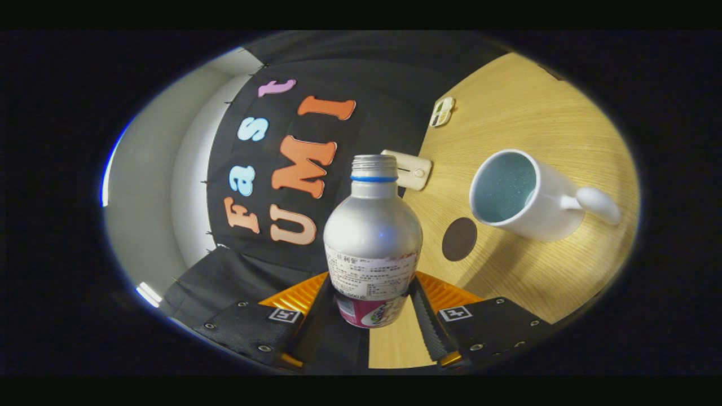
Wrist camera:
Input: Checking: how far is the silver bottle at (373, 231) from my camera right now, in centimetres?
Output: Approximately 9.2 centimetres.
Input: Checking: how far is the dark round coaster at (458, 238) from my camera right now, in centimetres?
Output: Approximately 30.8 centimetres.
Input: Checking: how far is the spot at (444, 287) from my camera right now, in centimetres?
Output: Approximately 10.4 centimetres.
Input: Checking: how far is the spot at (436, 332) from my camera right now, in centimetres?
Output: Approximately 6.0 centimetres.
